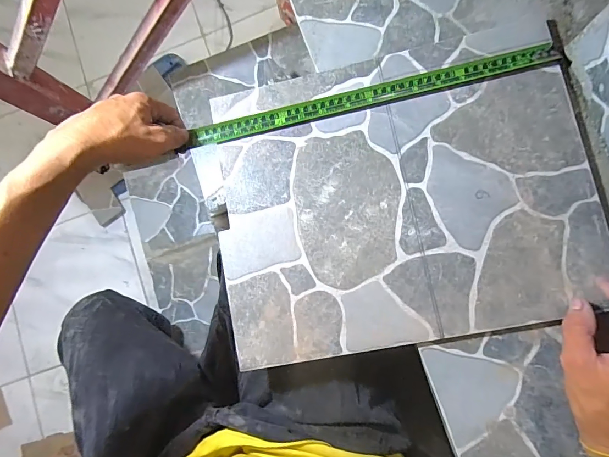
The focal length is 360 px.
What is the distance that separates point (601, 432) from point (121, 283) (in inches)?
42.24

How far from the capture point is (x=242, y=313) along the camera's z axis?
40.6cm

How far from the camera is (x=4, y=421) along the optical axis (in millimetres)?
1092

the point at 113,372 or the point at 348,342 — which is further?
the point at 113,372

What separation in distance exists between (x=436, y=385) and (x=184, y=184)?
2.104 feet

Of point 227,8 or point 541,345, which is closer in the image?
point 541,345

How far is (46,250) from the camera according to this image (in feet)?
3.60

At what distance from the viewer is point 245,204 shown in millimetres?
417

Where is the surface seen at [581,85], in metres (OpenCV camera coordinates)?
(0.293, -0.152, 0.386)

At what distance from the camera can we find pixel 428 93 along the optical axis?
1.335 ft

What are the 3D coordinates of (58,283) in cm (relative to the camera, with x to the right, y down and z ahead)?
(-75.2, 16.7, 111.5)

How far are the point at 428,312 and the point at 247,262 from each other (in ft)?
0.67

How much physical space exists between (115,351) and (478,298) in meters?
0.50

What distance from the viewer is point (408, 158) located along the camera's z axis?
40.0 centimetres

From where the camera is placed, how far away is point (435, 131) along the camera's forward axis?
1.312 ft

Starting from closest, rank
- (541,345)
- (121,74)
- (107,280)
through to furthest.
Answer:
(541,345) → (121,74) → (107,280)

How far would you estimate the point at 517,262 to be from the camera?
0.38 m

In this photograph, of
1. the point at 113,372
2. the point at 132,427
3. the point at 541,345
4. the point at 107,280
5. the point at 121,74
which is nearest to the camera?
the point at 541,345

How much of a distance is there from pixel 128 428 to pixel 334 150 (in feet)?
1.41

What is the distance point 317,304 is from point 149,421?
0.911 ft

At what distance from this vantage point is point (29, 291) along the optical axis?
109.6 centimetres

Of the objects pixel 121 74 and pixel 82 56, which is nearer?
pixel 121 74

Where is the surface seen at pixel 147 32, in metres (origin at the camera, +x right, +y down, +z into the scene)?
(-0.218, -0.271, 0.505)
